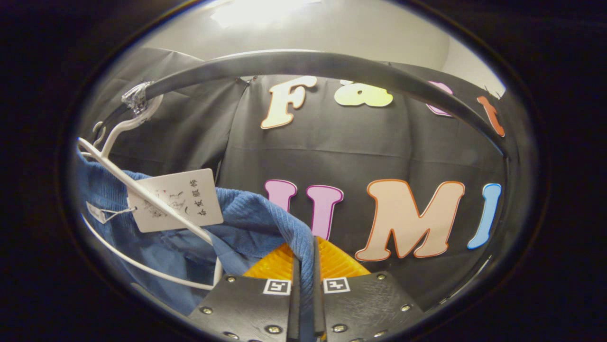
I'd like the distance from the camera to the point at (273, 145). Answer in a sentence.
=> I'd estimate 60.6cm.
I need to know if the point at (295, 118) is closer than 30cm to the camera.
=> Nope.
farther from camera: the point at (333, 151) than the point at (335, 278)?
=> Yep.
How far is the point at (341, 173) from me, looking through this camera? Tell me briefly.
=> Close to 47.0cm.
